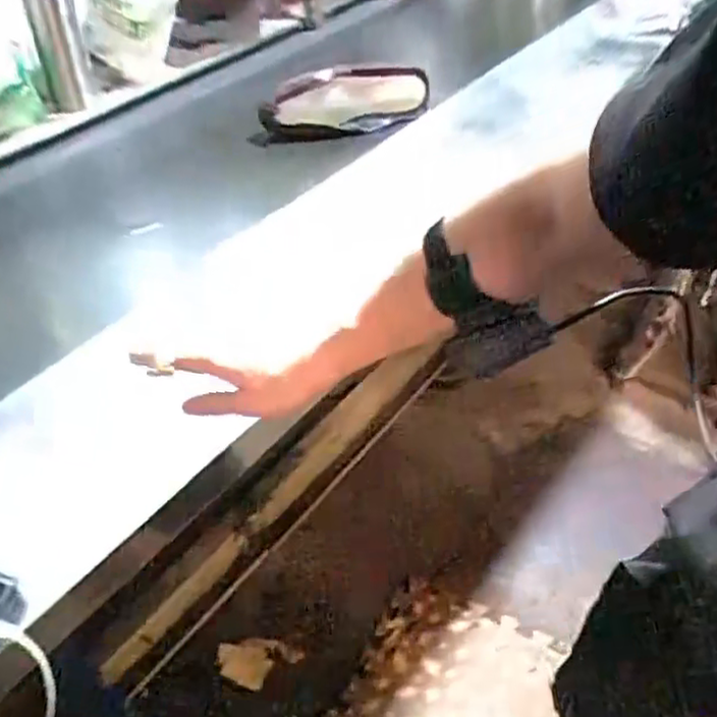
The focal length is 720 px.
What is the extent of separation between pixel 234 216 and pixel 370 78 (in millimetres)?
294

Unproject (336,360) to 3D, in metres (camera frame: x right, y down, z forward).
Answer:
(-0.018, 0.001, 0.608)

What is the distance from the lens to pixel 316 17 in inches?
45.37

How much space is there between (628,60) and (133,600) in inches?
44.91

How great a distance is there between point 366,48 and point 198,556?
92.4 cm

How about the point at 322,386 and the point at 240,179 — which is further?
the point at 240,179

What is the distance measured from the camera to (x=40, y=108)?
3.412ft

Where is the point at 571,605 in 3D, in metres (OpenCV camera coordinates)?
(0.395, 0.457, 1.335)

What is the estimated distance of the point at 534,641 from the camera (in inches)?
50.89

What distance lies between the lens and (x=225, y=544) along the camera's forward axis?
120.5cm

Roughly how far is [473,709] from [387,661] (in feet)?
0.534

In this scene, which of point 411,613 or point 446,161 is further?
point 411,613

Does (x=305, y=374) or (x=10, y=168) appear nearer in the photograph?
(x=305, y=374)

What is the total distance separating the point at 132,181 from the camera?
1.023 meters

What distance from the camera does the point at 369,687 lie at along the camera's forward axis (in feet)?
4.066

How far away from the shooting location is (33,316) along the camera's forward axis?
108.7cm

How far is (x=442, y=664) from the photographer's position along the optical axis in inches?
50.00

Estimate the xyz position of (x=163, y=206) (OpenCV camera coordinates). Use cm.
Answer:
(-28.9, -22.6, 107.0)

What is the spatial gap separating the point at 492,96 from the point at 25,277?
2.385 feet

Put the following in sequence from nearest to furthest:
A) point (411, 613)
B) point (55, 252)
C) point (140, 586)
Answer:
point (55, 252) → point (140, 586) → point (411, 613)

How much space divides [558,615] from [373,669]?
355 mm

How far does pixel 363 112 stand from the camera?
1043mm

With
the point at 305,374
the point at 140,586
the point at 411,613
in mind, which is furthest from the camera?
the point at 411,613
